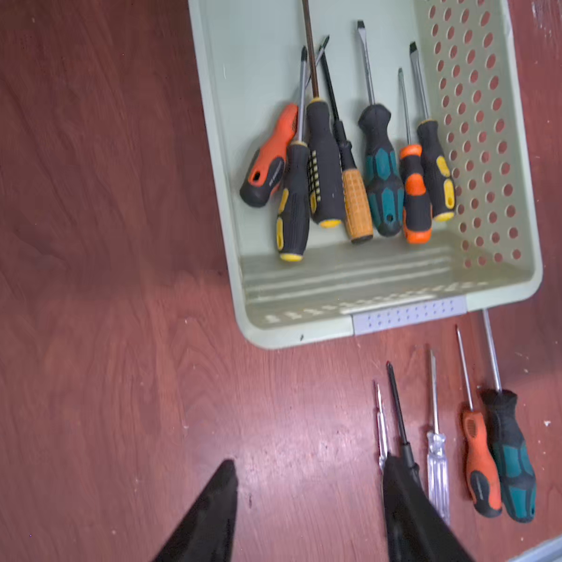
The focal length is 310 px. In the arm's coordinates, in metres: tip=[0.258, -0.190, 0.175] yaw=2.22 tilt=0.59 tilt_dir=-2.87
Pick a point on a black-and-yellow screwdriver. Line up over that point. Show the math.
Black-and-yellow screwdriver: pixel (293, 221)
Going straight down, the gripper lands at: (266, 367)
Gap right in the picture ≈ 0.018 m
Gap up in the picture ≈ 0.107 m
Picture right, in the arm's axes = (cos(yaw), sin(yaw)) = (cos(2.22), sin(2.22)) = (-0.605, 0.797)
Picture up, in the arm's axes = (-sin(yaw), cos(yaw)) = (-0.797, -0.605)
Move = gap right × picture right + gap up × picture up = 0.018 × (-0.605, 0.797) + 0.107 × (-0.797, -0.605) = (-0.096, -0.050) m
New position = tip + move = (0.258, -0.190) + (-0.096, -0.050) = (0.162, -0.240) m
Distance to move = √((-0.096)² + (-0.050)²) = 0.108 m
Lined up before moving (within 0.02 m)? 0.108 ≥ 0.02, so no
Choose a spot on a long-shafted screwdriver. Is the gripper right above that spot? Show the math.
Long-shafted screwdriver: pixel (505, 436)
Going straight down, the gripper lands at: (266, 367)
Gap right in the picture ≈ 0.208 m
Gap up in the picture ≈ -0.063 m
Picture right, in the arm's axes = (cos(yaw), sin(yaw)) = (cos(2.22), sin(2.22)) = (-0.605, 0.797)
Picture up, in the arm's axes = (-sin(yaw), cos(yaw)) = (-0.797, -0.605)
Move = gap right × picture right + gap up × picture up = 0.208 × (-0.605, 0.797) + (-0.063) × (-0.797, -0.605) = (-0.076, 0.204) m
New position = tip + move = (0.258, -0.190) + (-0.076, 0.204) = (0.182, 0.014) m
Distance to move = √((-0.076)² + 0.204²) = 0.218 m
Lined up (within 0.02 m)? 0.218 ≥ 0.02, so no
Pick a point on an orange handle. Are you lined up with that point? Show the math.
Orange handle: pixel (484, 484)
Going straight down, the gripper lands at: (266, 367)
Gap right in the picture ≈ 0.187 m
Gap up in the picture ≈ -0.101 m
Picture right, in the arm's axes = (cos(yaw), sin(yaw)) = (cos(2.22), sin(2.22)) = (-0.605, 0.797)
Picture up, in the arm's axes = (-sin(yaw), cos(yaw)) = (-0.797, -0.605)
Move = gap right × picture right + gap up × picture up = 0.187 × (-0.605, 0.797) + (-0.101) × (-0.797, -0.605) = (-0.033, 0.210) m
New position = tip + move = (0.258, -0.190) + (-0.033, 0.210) = (0.225, 0.020) m
Distance to move = √((-0.033)² + 0.210²) = 0.213 m
Lined up (within 0.02 m)? 0.213 ≥ 0.02, so no
